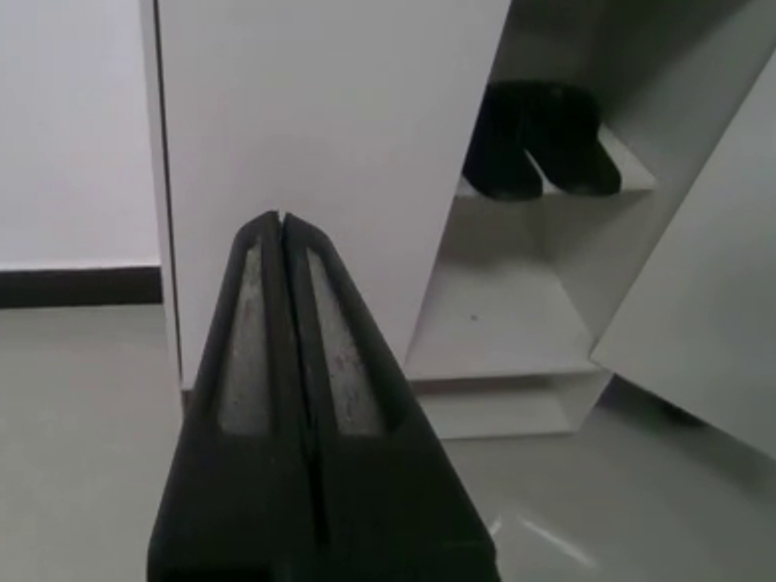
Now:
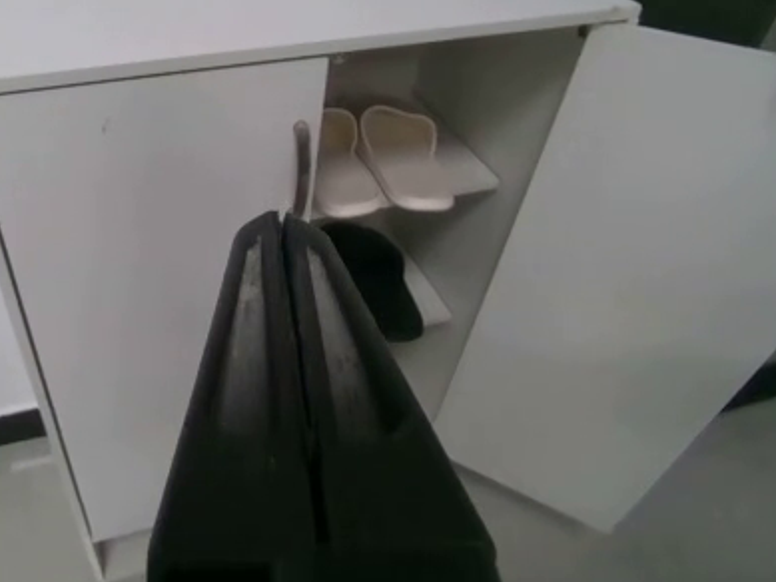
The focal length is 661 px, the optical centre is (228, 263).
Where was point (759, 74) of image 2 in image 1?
out of view
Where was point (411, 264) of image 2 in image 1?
[607, 122]
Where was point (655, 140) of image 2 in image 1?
out of view
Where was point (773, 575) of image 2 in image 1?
out of view
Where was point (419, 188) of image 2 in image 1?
out of view
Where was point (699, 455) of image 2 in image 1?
out of view
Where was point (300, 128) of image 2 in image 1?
out of view
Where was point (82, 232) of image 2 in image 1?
out of view
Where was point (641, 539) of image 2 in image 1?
out of view
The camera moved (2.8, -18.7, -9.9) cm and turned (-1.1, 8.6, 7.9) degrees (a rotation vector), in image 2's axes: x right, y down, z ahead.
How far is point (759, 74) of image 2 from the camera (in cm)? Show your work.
Match in image 1: out of view, so can't triangulate
Depth ≈ 41.6 cm
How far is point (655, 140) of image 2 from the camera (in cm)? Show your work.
Match in image 1: out of view, so can't triangulate
Depth ≈ 46.9 cm
